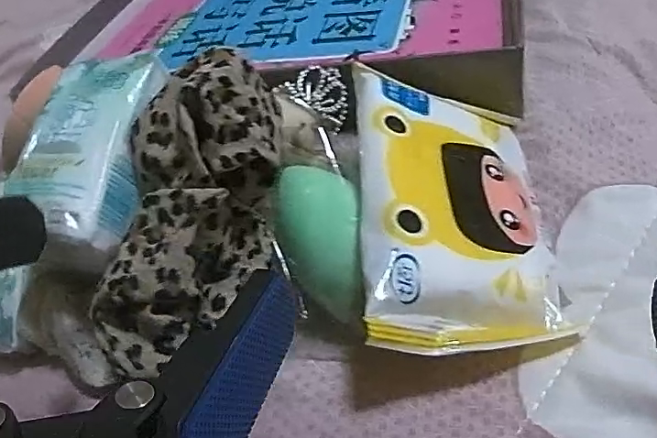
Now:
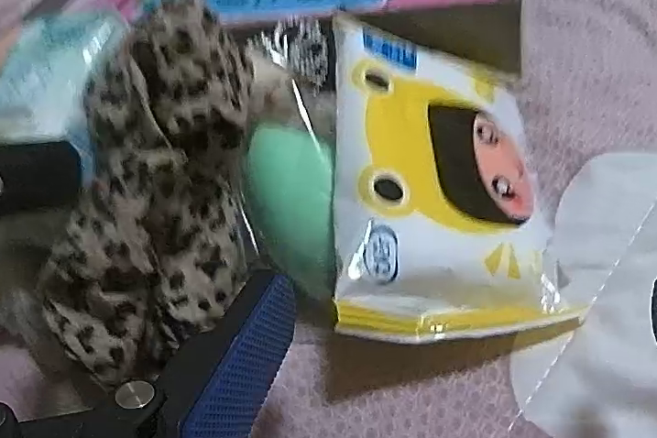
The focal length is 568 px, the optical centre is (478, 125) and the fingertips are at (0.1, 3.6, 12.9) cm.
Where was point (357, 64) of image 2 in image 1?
[377, 109]
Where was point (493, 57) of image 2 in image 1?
[498, 100]
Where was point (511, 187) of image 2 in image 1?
[517, 218]
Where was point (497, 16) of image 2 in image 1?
[501, 60]
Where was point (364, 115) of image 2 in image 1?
[385, 155]
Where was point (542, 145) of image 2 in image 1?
[543, 181]
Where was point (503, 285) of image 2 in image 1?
[511, 305]
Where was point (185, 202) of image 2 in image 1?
[226, 234]
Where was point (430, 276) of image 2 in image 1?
[447, 297]
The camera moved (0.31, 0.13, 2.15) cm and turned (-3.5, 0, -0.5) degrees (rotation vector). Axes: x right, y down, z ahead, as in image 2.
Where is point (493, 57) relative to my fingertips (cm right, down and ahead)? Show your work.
Match in image 1: (498, 100)
Lens distortion: small
With the camera's turn undone = (498, 100) rotated by (3.5, 0, 0.5) degrees = (498, 65)
Parallax in y = 65 - 57 = 8 px, too small to triangulate
Estimated depth: about 23.1 cm
Right of the camera = (x - centre x) * depth / focal length = (493 - 478) * 23.1 / 568 = 0.6 cm
Down from the camera = (y - centre y) * depth / focal length = (57 - 125) * 23.1 / 568 = -2.8 cm
From the fingertips = (right, down, depth) - fingertips = (0.6, -2.8, 23.1) - (0.1, 3.6, 12.9) = (0.5, -6.4, 10.2) cm
Would the fingertips close on that exact spot? no
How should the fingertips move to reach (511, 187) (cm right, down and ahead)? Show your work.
Match in image 1: (517, 218)
Lens distortion: small
With the camera's turn undone = (517, 218) rotated by (3.5, 0, 0.5) degrees = (516, 183)
Parallax in x = 516 - 511 = 5 px, too small to triangulate
Estimated depth: about 18.4 cm
Right of the camera = (x - centre x) * depth / focal length = (511 - 478) * 18.4 / 568 = 1.1 cm
Down from the camera = (y - centre y) * depth / focal length = (187 - 125) * 18.4 / 568 = 2.0 cm
From the fingertips = (right, down, depth) - fingertips = (1.1, 2.0, 18.4) - (0.1, 3.6, 12.9) = (1.0, -1.6, 5.5) cm
Would the fingertips close on that exact spot? no
